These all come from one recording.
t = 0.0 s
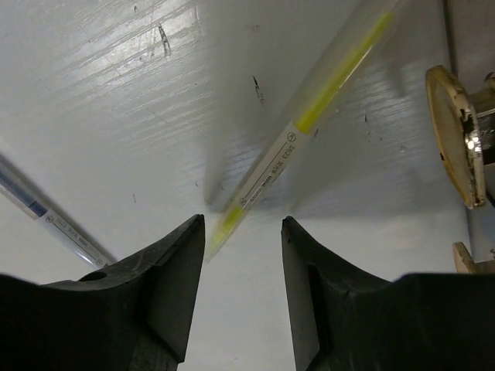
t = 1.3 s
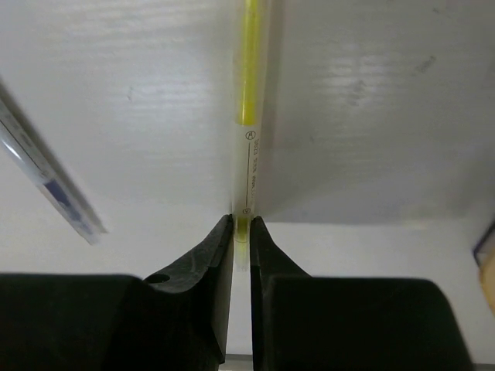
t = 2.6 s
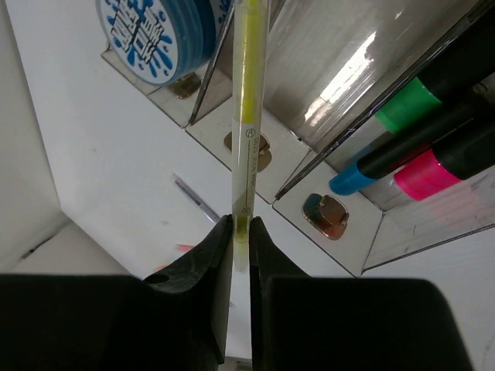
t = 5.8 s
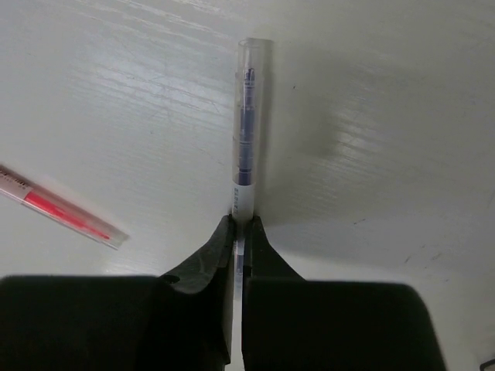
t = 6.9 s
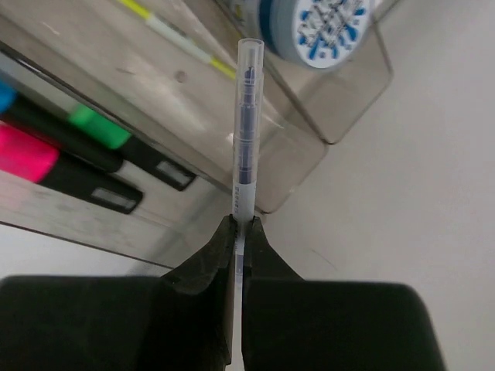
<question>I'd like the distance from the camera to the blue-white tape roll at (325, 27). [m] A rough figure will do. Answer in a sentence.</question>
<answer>The camera is separated from the blue-white tape roll at (325, 27) by 0.17m.</answer>
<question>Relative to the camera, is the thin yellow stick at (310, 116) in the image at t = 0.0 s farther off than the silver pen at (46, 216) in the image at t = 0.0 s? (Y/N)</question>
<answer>N</answer>
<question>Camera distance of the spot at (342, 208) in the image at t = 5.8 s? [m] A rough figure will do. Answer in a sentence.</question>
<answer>The spot at (342, 208) in the image at t = 5.8 s is at a depth of 0.14m.</answer>
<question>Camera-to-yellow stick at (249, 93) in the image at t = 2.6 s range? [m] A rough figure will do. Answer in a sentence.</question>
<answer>The camera sees the yellow stick at (249, 93) in the image at t = 2.6 s at a depth of 0.10m.</answer>
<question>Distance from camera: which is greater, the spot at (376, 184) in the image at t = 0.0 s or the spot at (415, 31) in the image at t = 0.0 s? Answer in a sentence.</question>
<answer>Between the spot at (376, 184) in the image at t = 0.0 s and the spot at (415, 31) in the image at t = 0.0 s, the greater distance from the camera belongs to the spot at (376, 184) in the image at t = 0.0 s.</answer>
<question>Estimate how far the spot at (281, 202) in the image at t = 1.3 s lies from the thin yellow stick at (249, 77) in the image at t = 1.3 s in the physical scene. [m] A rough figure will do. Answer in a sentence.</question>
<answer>The distance from the thin yellow stick at (249, 77) in the image at t = 1.3 s to the spot at (281, 202) in the image at t = 1.3 s is 0.07m.</answer>
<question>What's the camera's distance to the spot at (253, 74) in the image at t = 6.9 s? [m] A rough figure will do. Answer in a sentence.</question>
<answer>The estimated depth of the spot at (253, 74) in the image at t = 6.9 s from the camera is 0.10m.</answer>
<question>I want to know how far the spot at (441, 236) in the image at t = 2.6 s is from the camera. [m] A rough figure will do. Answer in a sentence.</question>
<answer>The estimated depth of the spot at (441, 236) in the image at t = 2.6 s from the camera is 0.16m.</answer>
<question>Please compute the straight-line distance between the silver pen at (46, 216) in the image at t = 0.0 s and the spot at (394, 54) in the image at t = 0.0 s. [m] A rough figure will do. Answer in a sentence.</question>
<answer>Taking depth into account, the silver pen at (46, 216) in the image at t = 0.0 s and the spot at (394, 54) in the image at t = 0.0 s are 0.18m apart.</answer>
